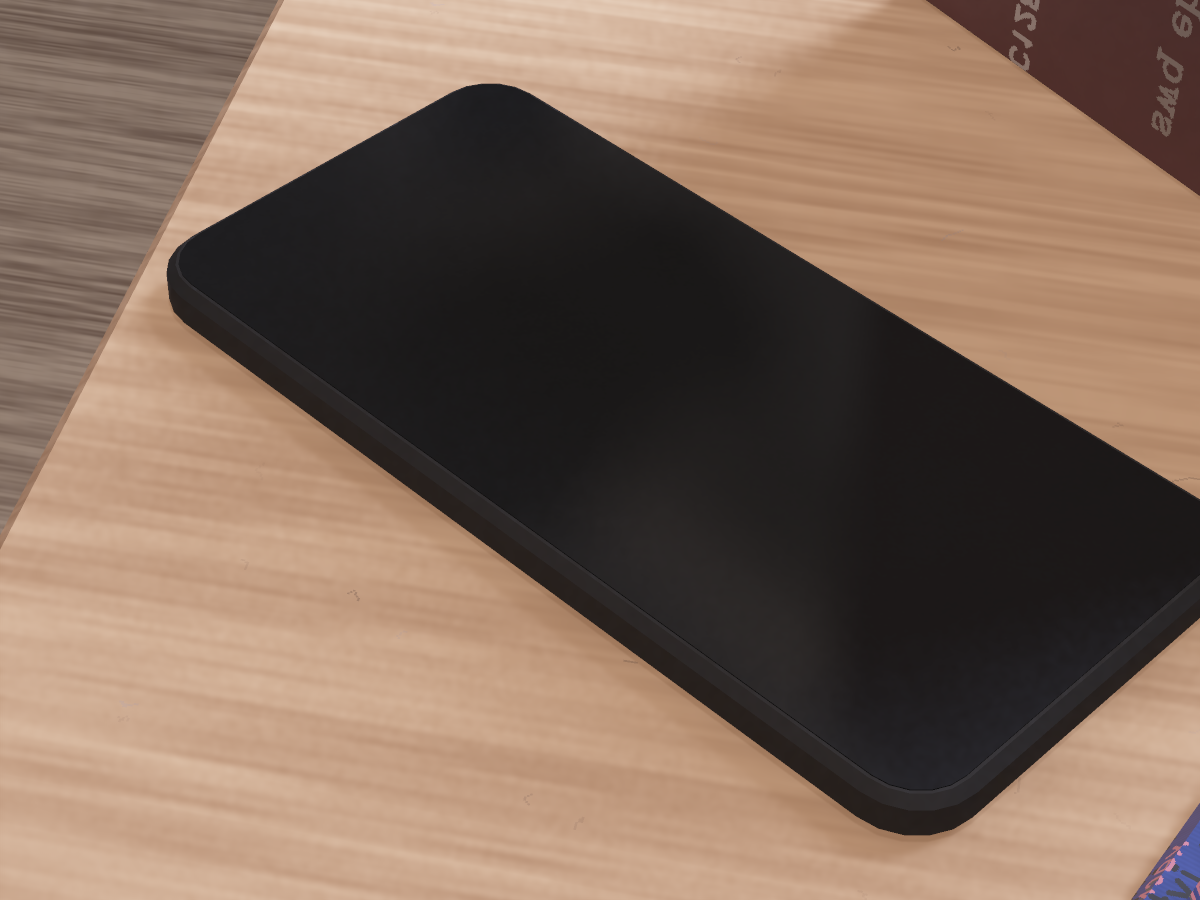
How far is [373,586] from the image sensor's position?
0.373 metres

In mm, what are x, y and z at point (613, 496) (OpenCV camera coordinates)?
(2, 7, 376)

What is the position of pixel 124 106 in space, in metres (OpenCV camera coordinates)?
(-0.289, -0.209, 1.629)

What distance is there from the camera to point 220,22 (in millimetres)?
1696

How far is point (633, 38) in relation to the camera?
1.551 feet

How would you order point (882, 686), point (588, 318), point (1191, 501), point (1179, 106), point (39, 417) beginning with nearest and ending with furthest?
1. point (882, 686)
2. point (1191, 501)
3. point (588, 318)
4. point (1179, 106)
5. point (39, 417)

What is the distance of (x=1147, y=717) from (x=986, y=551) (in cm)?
3.1

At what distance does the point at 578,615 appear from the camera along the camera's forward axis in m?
0.370

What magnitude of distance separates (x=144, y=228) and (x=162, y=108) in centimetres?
11.7

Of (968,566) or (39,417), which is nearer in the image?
(968,566)

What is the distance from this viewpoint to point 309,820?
1.125 ft

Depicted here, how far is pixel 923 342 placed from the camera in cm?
40.2

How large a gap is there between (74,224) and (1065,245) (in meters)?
1.178

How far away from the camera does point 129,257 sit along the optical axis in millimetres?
1523

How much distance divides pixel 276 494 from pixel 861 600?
87 millimetres

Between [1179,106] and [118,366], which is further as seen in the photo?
[1179,106]

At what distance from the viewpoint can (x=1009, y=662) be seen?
0.355 m
